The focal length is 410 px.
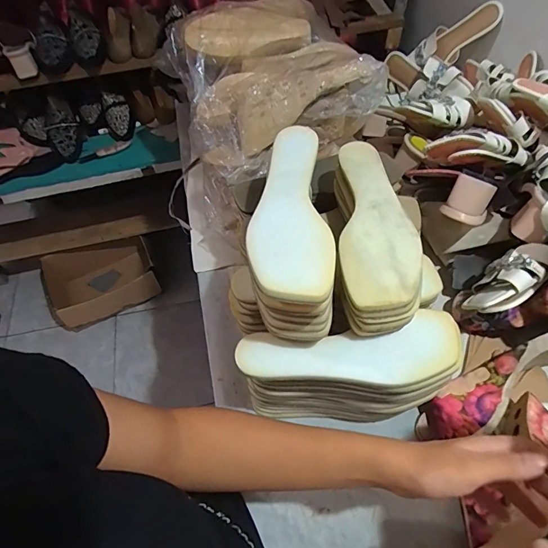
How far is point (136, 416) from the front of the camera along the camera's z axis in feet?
1.057

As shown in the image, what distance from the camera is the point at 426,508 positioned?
504 mm

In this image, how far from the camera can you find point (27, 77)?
41.14 inches

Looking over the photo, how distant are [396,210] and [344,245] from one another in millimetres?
83

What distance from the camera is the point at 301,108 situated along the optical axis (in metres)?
0.598

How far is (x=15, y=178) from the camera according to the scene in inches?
44.36

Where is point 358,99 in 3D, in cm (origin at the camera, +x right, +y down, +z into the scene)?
(12.1, -25.2, 59.4)

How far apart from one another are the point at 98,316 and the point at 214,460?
1323 millimetres

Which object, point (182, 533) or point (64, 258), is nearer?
point (182, 533)

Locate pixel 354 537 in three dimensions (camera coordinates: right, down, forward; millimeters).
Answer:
(97, 320, 499)

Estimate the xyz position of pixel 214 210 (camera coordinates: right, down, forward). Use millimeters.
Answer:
(-105, -113, 728)

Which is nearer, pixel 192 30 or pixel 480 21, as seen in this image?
pixel 192 30

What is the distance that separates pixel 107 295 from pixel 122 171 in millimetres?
521

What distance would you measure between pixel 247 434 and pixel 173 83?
0.847 meters

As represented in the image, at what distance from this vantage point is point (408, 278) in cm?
41.1

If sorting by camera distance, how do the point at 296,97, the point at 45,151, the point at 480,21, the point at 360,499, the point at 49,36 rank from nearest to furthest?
the point at 360,499, the point at 296,97, the point at 480,21, the point at 49,36, the point at 45,151

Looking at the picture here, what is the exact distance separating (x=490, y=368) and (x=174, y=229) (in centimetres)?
126.1

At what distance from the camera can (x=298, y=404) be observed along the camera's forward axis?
0.525 meters

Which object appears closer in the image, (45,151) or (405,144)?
(405,144)

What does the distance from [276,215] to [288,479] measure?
244 mm

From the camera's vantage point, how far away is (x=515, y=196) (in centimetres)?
61.1

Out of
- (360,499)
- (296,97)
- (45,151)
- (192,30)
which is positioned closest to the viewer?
(360,499)

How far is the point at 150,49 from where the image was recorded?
3.664ft
